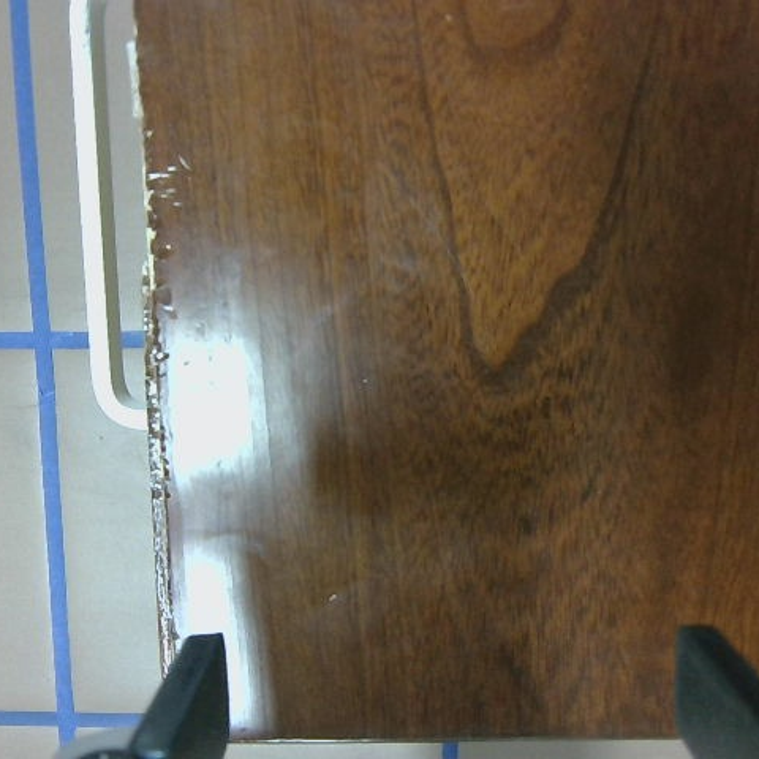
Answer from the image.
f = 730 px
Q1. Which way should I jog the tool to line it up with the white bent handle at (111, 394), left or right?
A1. Left.

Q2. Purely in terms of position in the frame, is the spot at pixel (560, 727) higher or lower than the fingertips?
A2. Lower.

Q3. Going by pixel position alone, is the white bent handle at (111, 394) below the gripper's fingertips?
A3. No.

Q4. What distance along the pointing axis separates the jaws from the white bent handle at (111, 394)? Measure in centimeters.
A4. 11.6 centimeters.

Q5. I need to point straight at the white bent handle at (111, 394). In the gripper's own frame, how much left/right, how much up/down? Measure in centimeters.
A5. 11.6 centimeters left; 4.0 centimeters up.

